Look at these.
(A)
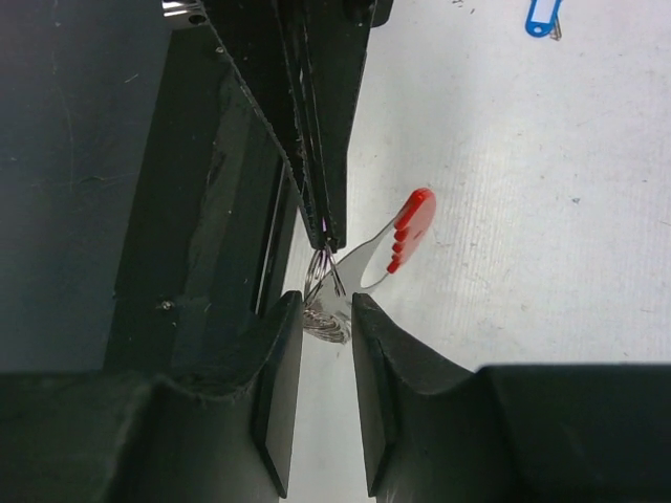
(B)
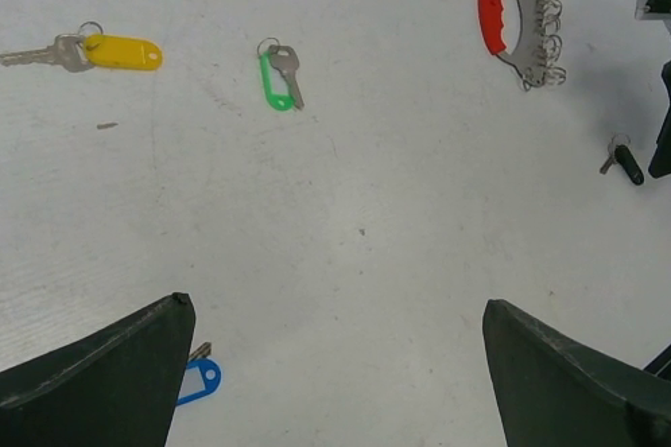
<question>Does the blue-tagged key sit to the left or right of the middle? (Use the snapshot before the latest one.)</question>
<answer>Right.</answer>
